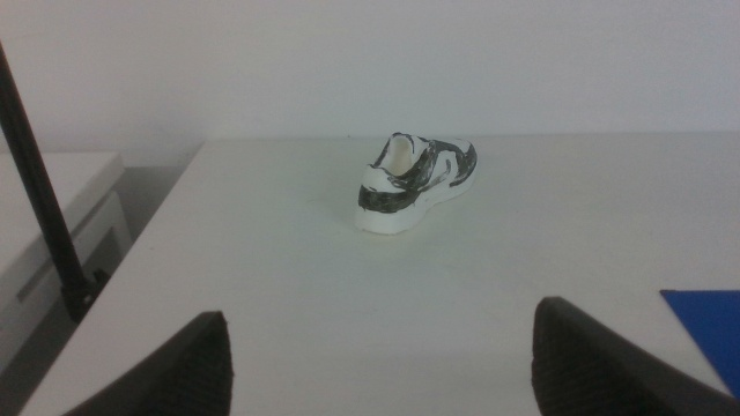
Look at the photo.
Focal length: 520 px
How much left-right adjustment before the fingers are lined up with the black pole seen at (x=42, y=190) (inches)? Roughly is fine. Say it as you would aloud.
ten inches to the left
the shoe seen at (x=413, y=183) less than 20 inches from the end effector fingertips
yes
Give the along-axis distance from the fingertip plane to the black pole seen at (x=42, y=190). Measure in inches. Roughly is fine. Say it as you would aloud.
eleven inches
